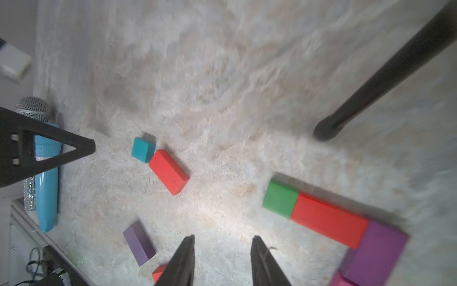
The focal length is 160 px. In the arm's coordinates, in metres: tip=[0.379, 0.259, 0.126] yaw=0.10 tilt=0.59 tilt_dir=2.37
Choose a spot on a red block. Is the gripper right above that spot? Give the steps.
Red block: pixel (164, 166)
Where the gripper would land: (259, 191)
Gap right in the image ≈ -0.134 m
Gap up in the image ≈ 0.025 m
Image right, in the arm's axes = (cos(yaw), sin(yaw)) = (cos(0.10), sin(0.10)) = (0.995, 0.100)
Image up, in the arm's axes = (-sin(yaw), cos(yaw)) = (-0.100, 0.995)
Move = gap right · image right + gap up · image up = -0.134 · (0.995, 0.100) + 0.025 · (-0.100, 0.995) = (-0.136, 0.011) m
New position = tip + move = (0.379, 0.259) + (-0.136, 0.011) = (0.243, 0.270) m
Distance to move = √((-0.136)² + 0.011²) = 0.136 m
Lined up (within 0.02 m)? 0.136 ≥ 0.02, so no
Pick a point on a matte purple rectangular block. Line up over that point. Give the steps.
Matte purple rectangular block: pixel (143, 251)
Where the gripper would land: (259, 191)
Gap right in the image ≈ -0.183 m
Gap up in the image ≈ -0.108 m
Image right, in the arm's axes = (cos(yaw), sin(yaw)) = (cos(0.10), sin(0.10)) = (0.995, 0.100)
Image up, in the arm's axes = (-sin(yaw), cos(yaw)) = (-0.100, 0.995)
Move = gap right · image right + gap up · image up = -0.183 · (0.995, 0.100) + (-0.108) · (-0.100, 0.995) = (-0.171, -0.126) m
New position = tip + move = (0.379, 0.259) + (-0.171, -0.126) = (0.208, 0.133) m
Distance to move = √((-0.171)² + (-0.126)²) = 0.212 m
Lined up to begin with (within 0.02 m)? 0.212 ≥ 0.02, so no
